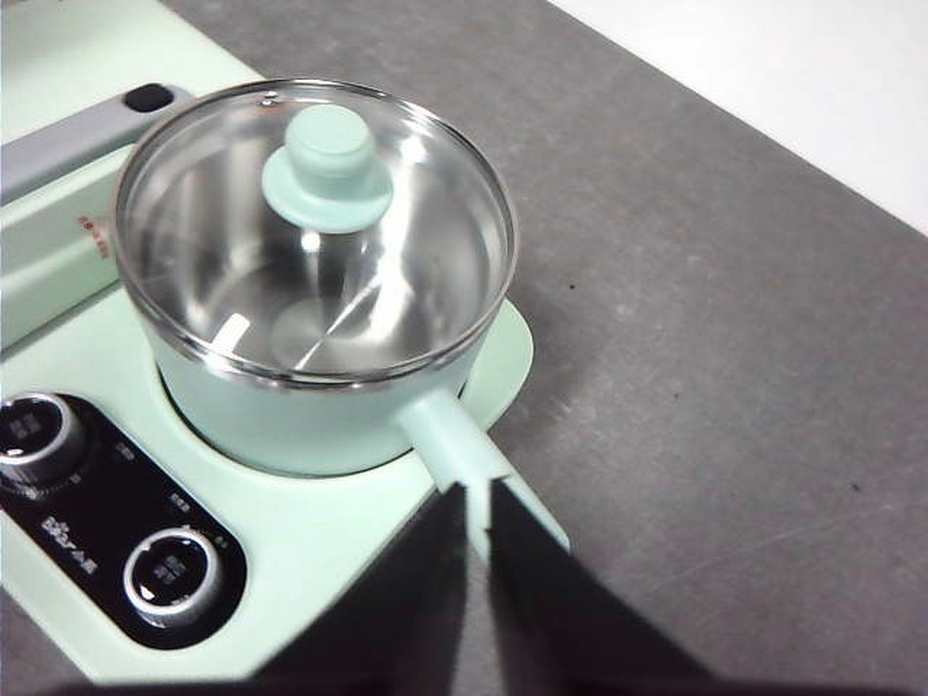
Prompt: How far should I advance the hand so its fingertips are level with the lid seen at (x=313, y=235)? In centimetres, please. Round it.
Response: I'd say 15 cm.

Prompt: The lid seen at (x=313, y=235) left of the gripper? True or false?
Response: True

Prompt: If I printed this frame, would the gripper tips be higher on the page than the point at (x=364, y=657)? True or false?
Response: True.

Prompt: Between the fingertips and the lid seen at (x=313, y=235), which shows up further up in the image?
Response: The lid seen at (x=313, y=235) is further up in the image.

